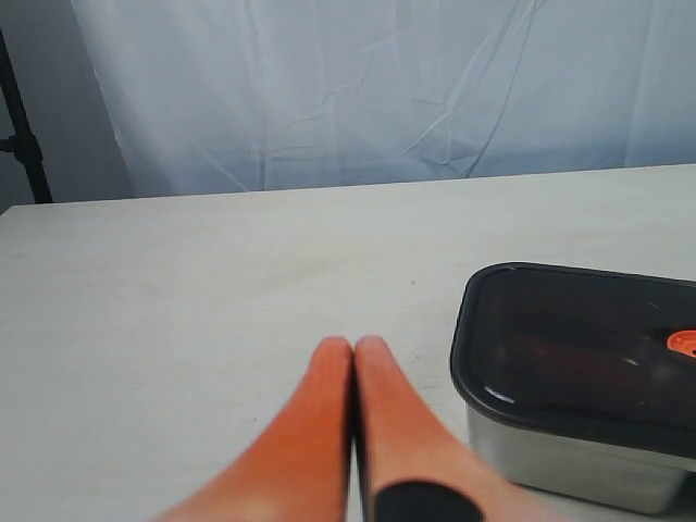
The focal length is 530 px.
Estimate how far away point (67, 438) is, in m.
0.360
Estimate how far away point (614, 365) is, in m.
0.284
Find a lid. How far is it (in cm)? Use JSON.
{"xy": [566, 299], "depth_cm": 33.5}
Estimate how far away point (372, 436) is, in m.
0.079
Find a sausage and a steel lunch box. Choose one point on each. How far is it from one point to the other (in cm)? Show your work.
Sausage: pixel (576, 364), depth ≈ 28.6 cm
Steel lunch box: pixel (566, 462), depth ≈ 28.9 cm
Gap in the image plane ≈ 5.3 cm
Depth gap = 28.9 − 28.6 = 0.3 cm
Straight-line distance = √(gap in the image plane² + depth gap²) = √(5.3² + 0.3²) = 5.3 cm
